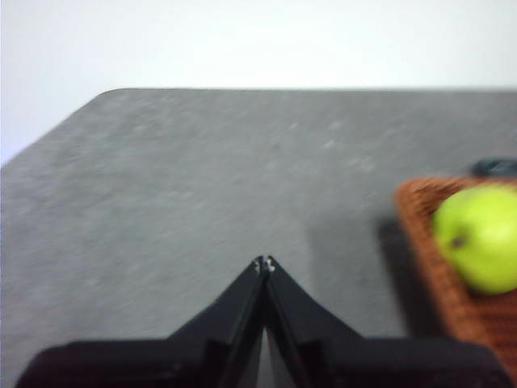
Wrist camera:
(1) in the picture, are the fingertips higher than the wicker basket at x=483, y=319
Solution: Yes.
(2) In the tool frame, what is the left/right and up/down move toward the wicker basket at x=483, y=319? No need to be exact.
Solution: Move 147 mm right and 93 mm down.
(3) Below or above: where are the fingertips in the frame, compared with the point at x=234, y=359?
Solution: In the frame, the fingertips are above the point at x=234, y=359.
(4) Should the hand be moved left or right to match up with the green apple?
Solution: Hmm, right.
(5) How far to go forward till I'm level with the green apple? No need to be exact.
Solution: Estimated 102 mm.
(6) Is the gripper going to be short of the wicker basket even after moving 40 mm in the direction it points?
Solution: Yes.
